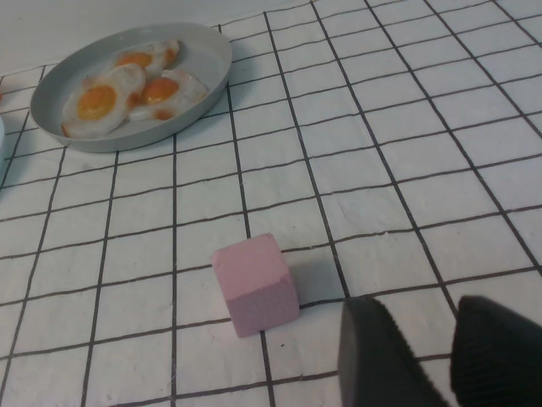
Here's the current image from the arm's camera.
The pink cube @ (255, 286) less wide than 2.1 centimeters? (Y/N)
N
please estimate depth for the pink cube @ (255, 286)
Somewhere near 9.8 inches.
